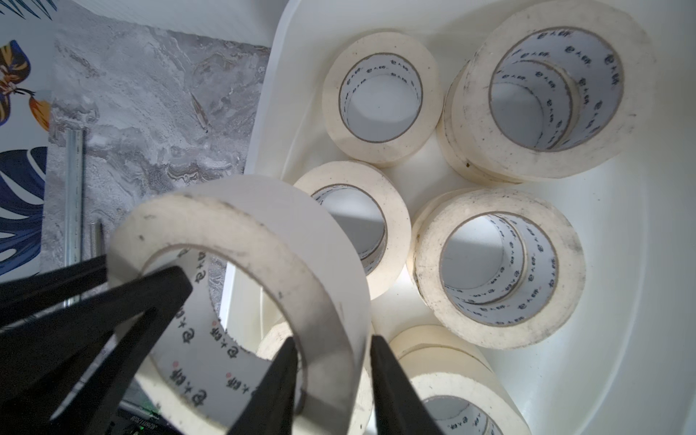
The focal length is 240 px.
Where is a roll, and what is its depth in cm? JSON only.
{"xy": [385, 62], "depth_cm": 25.2}
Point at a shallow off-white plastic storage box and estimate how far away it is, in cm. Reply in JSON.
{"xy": [607, 378], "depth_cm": 20.2}
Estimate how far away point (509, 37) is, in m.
0.183
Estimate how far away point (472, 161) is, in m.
0.213
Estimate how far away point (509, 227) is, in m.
0.220
